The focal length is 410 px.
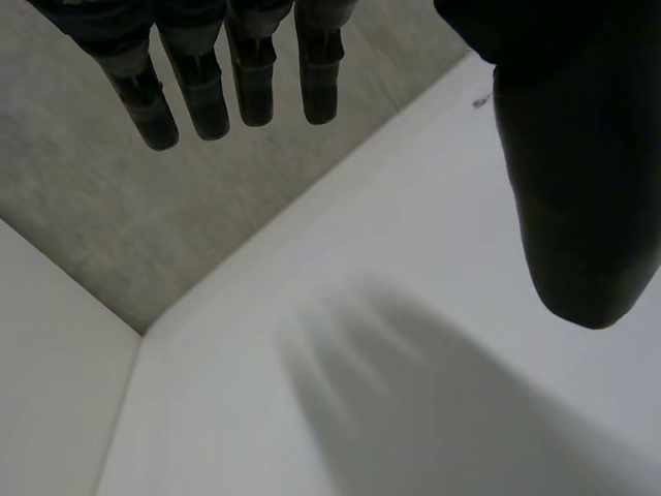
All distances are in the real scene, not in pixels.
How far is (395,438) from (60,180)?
0.575m

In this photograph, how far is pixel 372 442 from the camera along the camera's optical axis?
214 millimetres

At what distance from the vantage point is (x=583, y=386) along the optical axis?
0.170 meters

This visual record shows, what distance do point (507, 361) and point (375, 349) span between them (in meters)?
0.090

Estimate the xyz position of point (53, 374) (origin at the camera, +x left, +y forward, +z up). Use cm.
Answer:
(29.2, 42.1, -12.9)

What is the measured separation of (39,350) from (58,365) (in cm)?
2.4

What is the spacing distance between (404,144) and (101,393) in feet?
1.579

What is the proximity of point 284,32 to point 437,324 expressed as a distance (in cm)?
52.4

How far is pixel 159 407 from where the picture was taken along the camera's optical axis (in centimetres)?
39.6

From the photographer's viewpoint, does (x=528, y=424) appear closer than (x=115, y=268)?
Yes

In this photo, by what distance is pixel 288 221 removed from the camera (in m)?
0.598

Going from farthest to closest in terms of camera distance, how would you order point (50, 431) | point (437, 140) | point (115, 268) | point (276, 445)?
1. point (115, 268)
2. point (437, 140)
3. point (50, 431)
4. point (276, 445)

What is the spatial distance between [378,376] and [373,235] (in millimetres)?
182

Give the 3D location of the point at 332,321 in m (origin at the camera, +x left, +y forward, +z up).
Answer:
(0.000, 0.323, -0.056)

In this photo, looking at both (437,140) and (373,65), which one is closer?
(437,140)

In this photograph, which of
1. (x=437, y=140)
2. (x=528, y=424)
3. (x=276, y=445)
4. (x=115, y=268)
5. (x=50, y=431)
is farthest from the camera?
(x=115, y=268)

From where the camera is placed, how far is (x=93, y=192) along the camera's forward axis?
0.577 m

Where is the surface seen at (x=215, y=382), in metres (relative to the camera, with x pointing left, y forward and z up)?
(0.104, 0.361, -0.117)

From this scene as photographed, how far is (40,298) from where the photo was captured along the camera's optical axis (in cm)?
49.8

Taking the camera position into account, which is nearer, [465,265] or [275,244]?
[465,265]

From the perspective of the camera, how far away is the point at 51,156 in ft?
1.804

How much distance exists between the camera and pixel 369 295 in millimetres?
324

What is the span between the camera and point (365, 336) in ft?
0.933
